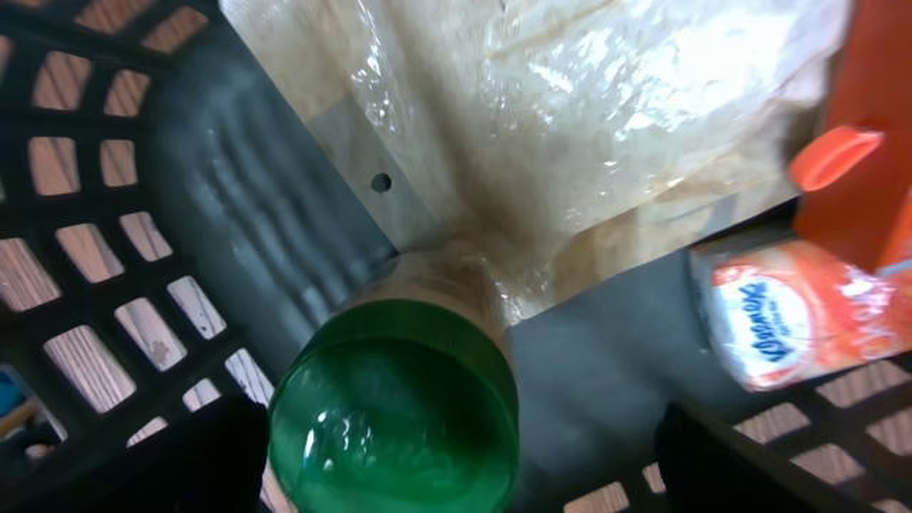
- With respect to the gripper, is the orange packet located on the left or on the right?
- Right
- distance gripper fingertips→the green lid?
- ~2.1 centimetres
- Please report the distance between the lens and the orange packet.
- ~15.4 centimetres
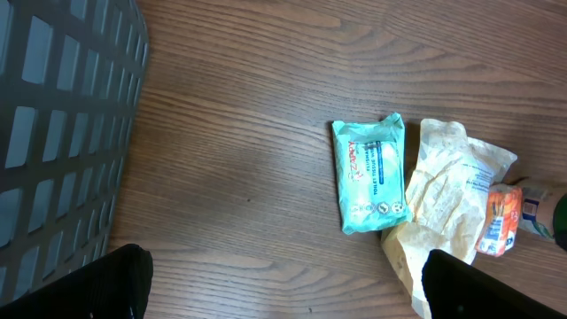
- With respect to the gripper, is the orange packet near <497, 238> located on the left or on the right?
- Right
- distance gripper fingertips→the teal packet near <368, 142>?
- ~23.5 centimetres
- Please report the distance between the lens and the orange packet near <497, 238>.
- ~30.9 centimetres
